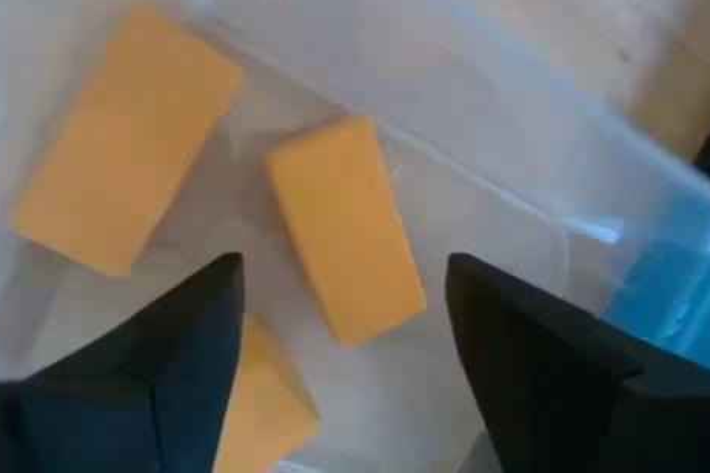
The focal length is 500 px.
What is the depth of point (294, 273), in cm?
15.3
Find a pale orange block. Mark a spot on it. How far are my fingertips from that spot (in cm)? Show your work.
Where the fingertips would meet: at (349, 282), depth ~ 10.9 cm
Pale orange block: at (160, 85), depth ~ 10.9 cm
Ahead = object depth - fingertip depth = 10.9 - 10.9 = 0.0 cm
Right of the fingertips ~ -4.1 cm
Down from the fingertips ~ -4.3 cm
Straight-line distance = sqrt(ahead**2 + right**2 + down**2) = sqrt(0.0**2 + (-4.1)**2 + (-4.3)**2) = 5.9 cm
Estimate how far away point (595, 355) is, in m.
0.062
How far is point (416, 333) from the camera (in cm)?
17.0
